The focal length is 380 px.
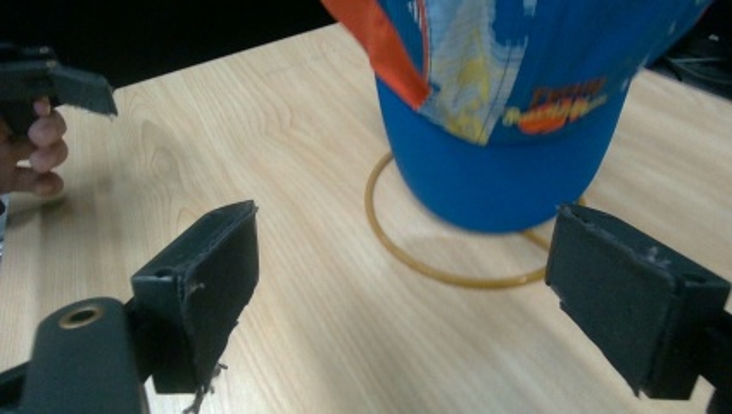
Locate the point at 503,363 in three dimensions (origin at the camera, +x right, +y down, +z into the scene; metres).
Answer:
(0.074, 0.083, 0.200)

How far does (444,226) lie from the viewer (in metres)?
0.266

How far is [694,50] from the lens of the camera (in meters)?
1.595

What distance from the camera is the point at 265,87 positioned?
42.2 cm

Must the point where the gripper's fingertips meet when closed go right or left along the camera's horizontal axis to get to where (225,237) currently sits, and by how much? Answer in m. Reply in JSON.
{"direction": "left", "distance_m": 0.038}

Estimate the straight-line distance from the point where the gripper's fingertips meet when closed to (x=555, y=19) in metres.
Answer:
0.101

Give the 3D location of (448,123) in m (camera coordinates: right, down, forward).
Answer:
(0.043, -0.044, 0.194)

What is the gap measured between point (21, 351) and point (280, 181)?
192mm

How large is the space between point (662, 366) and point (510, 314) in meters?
0.160

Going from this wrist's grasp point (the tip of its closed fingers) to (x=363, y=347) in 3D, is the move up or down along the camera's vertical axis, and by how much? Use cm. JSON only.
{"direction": "down", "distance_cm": 7.0}

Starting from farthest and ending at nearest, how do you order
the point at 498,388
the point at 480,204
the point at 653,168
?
the point at 653,168
the point at 480,204
the point at 498,388

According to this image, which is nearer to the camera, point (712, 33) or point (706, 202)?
point (706, 202)

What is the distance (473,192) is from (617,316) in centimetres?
16.0

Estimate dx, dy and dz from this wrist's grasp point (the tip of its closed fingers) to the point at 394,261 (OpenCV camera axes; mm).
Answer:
(11, 27, 136)

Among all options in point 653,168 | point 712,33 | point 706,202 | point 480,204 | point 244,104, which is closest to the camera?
point 480,204

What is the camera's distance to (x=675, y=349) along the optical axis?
2.54 inches

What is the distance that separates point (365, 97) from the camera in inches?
15.47

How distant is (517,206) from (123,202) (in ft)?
0.987

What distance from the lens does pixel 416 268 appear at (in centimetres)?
24.3

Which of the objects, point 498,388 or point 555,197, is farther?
point 555,197

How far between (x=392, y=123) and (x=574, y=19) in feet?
0.358

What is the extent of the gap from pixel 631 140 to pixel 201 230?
1.185 ft

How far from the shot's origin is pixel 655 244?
2.86 inches

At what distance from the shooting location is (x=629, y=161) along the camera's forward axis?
30.2 cm

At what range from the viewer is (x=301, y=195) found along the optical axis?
297 millimetres

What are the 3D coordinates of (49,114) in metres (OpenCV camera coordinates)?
(-0.220, -0.065, 0.259)
